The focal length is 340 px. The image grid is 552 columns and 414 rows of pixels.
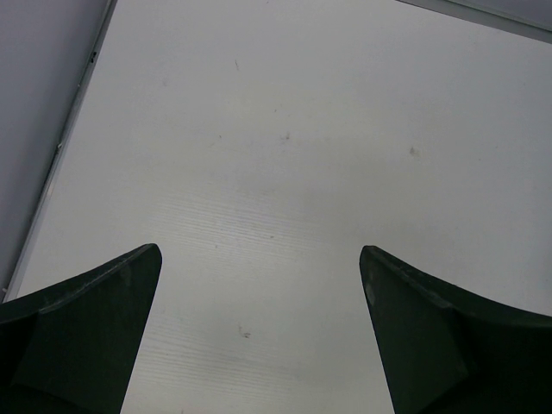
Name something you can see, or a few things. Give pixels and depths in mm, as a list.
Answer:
- white table [276, 129]: 483 mm

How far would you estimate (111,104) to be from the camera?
1.518 feet

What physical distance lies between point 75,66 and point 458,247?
60.6cm

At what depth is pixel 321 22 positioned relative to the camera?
20.72 inches

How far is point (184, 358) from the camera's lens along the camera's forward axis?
0.412 metres

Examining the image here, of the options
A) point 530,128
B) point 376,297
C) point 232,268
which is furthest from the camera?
point 530,128

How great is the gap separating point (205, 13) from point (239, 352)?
1.599 ft

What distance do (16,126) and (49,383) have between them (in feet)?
1.457

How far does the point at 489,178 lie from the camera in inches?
20.04

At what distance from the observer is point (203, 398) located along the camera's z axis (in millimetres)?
406

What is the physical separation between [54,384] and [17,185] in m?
0.450

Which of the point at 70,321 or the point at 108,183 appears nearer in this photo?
the point at 70,321

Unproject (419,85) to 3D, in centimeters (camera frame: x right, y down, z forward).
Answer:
(23.1, -19.9, 52.6)

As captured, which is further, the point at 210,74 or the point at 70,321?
the point at 210,74

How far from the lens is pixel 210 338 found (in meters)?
0.419

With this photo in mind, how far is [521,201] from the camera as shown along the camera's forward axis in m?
0.508

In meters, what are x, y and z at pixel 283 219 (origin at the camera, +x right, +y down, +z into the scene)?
(0.014, 0.010, 0.459)

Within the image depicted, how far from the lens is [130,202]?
0.440 meters
